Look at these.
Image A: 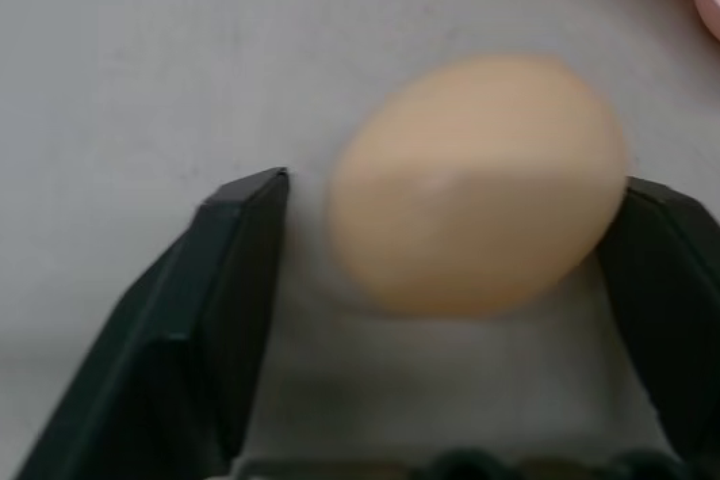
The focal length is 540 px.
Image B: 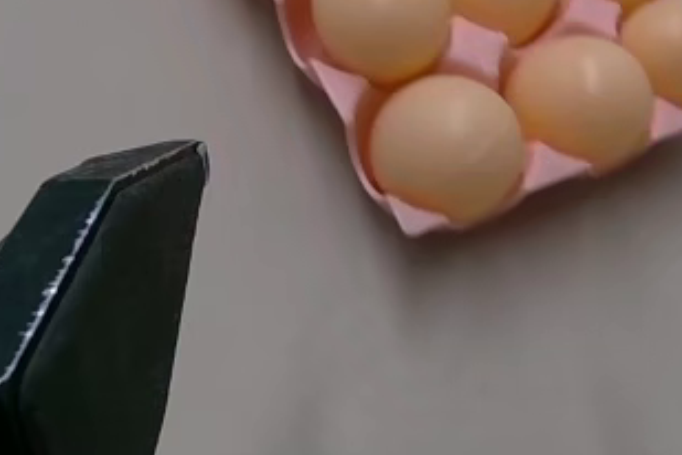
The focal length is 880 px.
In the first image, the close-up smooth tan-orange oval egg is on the right.
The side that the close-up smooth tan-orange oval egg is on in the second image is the right.
